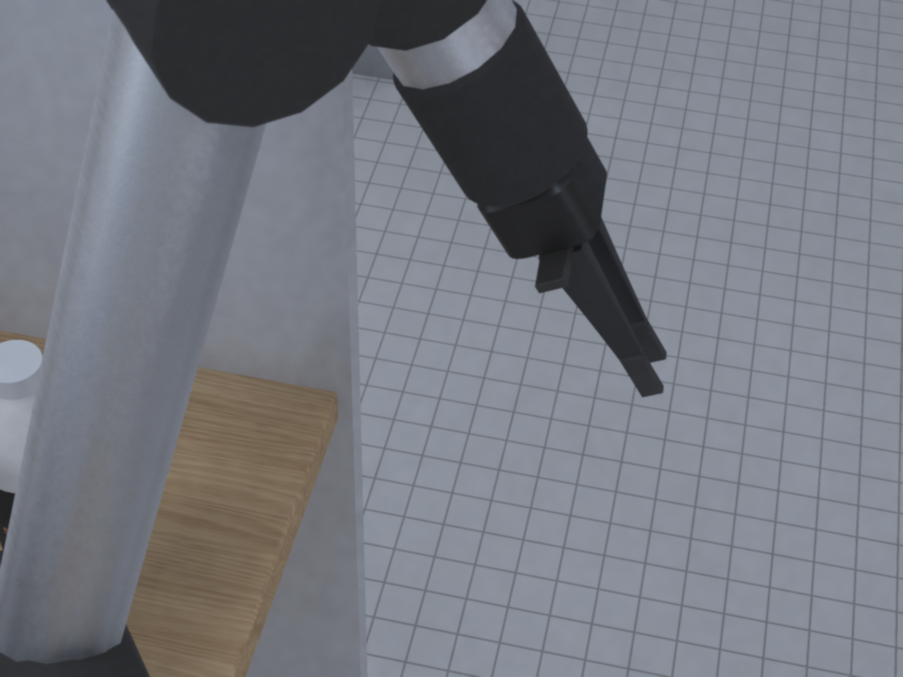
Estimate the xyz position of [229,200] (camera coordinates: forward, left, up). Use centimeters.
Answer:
(54.7, 8.0, 5.0)

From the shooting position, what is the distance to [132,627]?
0.868 m

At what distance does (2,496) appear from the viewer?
0.810 meters

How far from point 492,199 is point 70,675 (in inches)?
11.24

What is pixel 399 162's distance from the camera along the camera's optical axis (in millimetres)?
2374

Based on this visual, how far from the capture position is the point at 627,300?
0.792m

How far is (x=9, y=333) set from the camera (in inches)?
40.30

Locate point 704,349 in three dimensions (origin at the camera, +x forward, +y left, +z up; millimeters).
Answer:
(2114, -352, -15)

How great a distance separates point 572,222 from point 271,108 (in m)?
0.231

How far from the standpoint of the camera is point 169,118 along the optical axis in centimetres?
51.4

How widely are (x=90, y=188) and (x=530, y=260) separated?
170.3 cm

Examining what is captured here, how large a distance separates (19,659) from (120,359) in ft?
0.611

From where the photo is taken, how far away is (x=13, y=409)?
0.782 metres

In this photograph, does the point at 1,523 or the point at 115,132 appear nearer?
the point at 115,132

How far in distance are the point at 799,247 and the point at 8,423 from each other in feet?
5.463

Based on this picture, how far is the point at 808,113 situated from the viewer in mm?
2487

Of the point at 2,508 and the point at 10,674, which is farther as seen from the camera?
the point at 2,508

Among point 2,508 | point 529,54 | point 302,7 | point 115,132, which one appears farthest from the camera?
point 2,508

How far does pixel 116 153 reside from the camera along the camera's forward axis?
0.529 meters

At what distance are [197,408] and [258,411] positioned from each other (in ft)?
0.129

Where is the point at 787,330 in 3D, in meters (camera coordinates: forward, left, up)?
(2.143, -0.473, 0.011)

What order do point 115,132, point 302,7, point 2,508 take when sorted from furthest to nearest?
1. point 2,508
2. point 115,132
3. point 302,7

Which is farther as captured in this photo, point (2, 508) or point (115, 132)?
point (2, 508)
